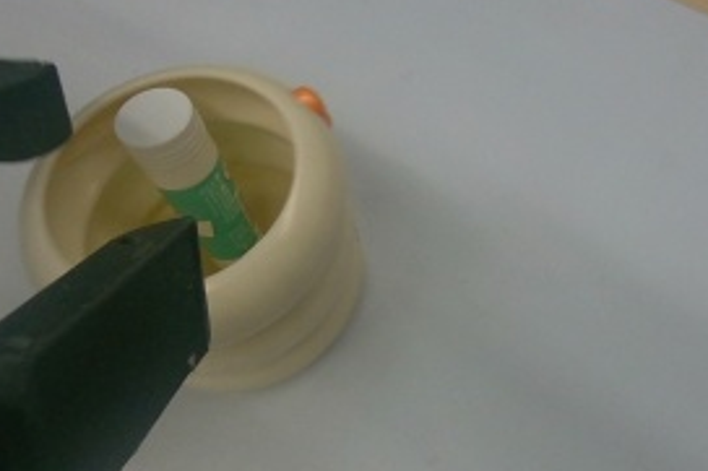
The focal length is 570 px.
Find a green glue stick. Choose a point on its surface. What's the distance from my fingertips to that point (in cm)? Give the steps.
Where the fingertips would meet: at (470, 242), depth ≈ 11.2 cm
Green glue stick: at (160, 128), depth ≈ 17.9 cm
Ahead = object depth − fingertip depth = 17.9 − 11.2 = 6.7 cm
Right of the fingertips ≈ -9.3 cm
Down from the fingertips ≈ -3.1 cm
Straight-line distance = √(ahead² + right² + down²) = √(6.7² + (-9.3)² + (-3.1)²) = 11.9 cm
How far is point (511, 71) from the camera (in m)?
0.32
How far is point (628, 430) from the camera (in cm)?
23.4
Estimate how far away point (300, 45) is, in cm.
32.8
